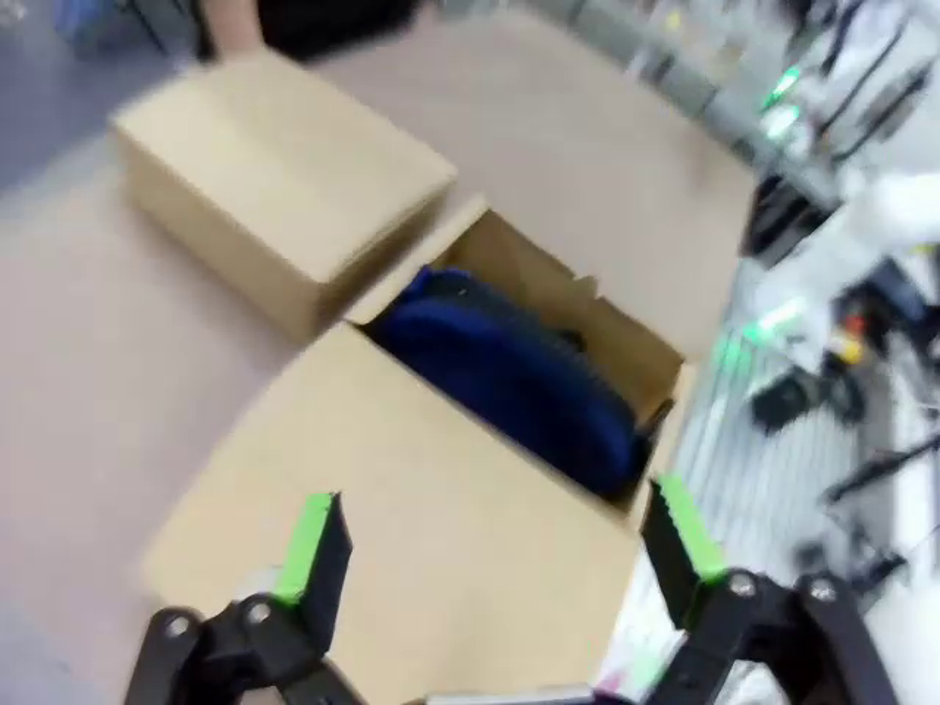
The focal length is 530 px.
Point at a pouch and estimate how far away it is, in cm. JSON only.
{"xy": [500, 373], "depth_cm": 35.7}
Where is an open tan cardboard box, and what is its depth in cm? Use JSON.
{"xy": [441, 542], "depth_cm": 27.8}
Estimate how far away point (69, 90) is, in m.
1.276
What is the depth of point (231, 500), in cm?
25.4
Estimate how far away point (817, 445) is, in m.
0.797
